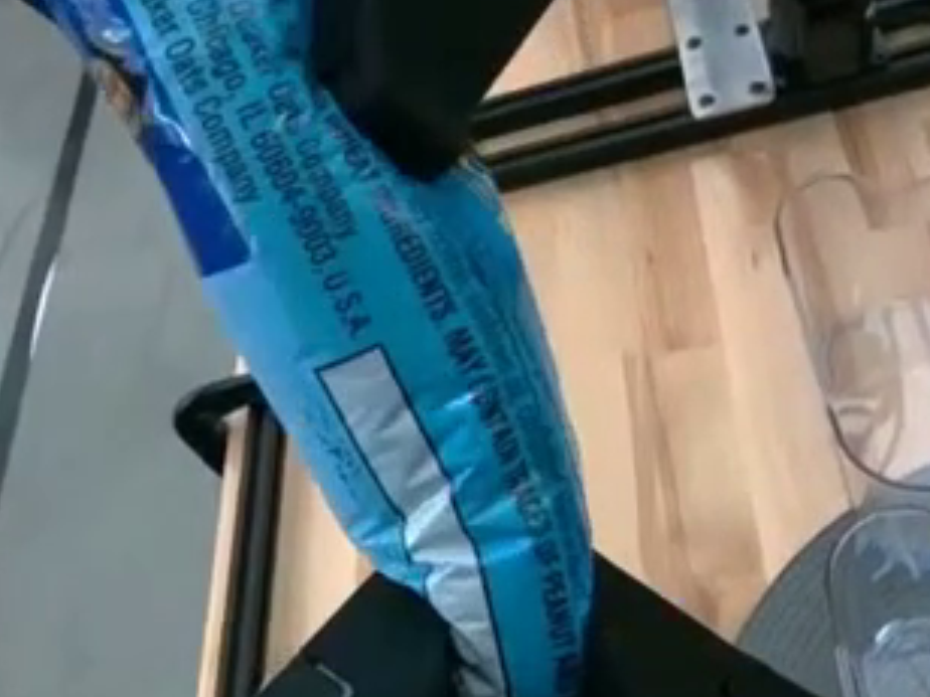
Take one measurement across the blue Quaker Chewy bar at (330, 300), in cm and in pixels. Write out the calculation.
Actual size ≈ 2.4 cm
Edge pixels: (239, 350), (499, 209)
Size in pixels = √((499 - 239)² + (350 - 209)²) = 296 px
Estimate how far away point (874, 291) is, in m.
0.526
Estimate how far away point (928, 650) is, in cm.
42.5
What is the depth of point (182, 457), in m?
1.775
